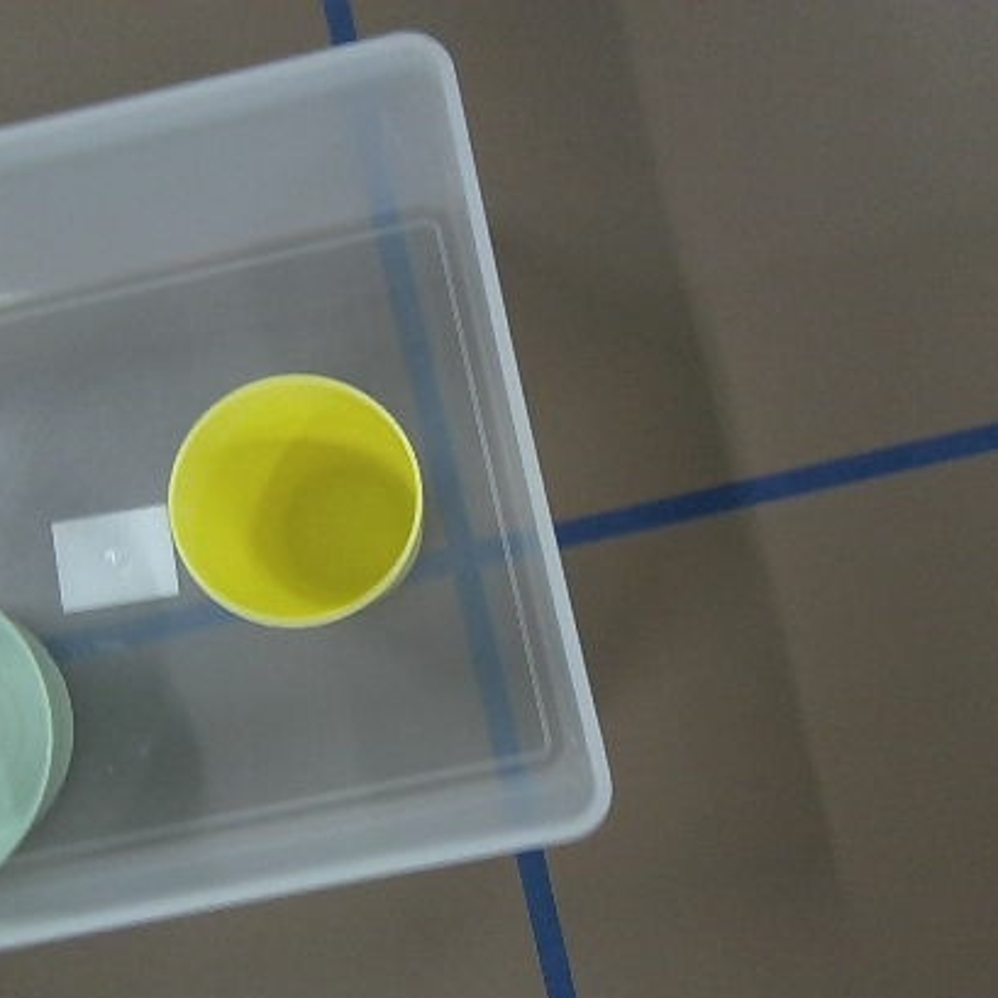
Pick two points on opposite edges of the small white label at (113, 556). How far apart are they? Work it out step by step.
True span ≈ 3.5 cm
Edges: (106, 513), (122, 604)
Span in the image = √((122 - 106)² + (604 - 513)²) = 92 px
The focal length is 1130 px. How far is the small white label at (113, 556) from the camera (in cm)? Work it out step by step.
Depth = focal length × true span / span in the image = 1130 × 3.5 / 92 = 43.0 cm
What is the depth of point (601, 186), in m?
0.423
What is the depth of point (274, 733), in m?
0.416
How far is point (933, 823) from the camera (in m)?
0.399
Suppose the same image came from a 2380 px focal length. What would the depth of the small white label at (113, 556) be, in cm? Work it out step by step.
Depth = focal length × true span / span in the image = 2380 × 3.5 / 92 = 90.5 cm
